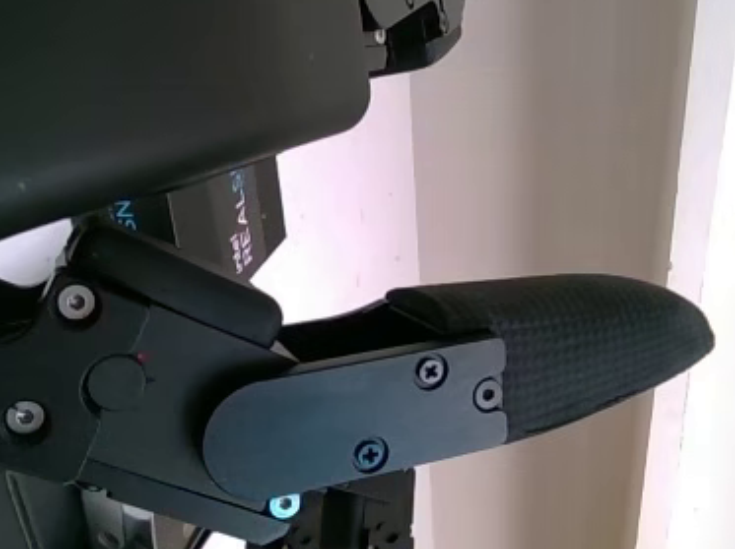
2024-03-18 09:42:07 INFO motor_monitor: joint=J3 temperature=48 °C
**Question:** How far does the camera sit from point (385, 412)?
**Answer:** 0.086 m

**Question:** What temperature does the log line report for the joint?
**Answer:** The log line reports a temperature of 48 °C.

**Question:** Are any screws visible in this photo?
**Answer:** Yes, several screws are visible.

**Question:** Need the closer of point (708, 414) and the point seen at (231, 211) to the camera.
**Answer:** the point seen at (231, 211)

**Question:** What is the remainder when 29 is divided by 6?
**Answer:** The remainder is five.

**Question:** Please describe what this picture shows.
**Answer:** The picture shows a close view of a dark mechanical finger with a textured tip, beneath a large smooth black part, with a dark box bearing printed lettering and a pale wall behind.

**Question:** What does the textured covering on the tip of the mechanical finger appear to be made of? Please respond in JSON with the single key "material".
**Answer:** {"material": "rubber"}

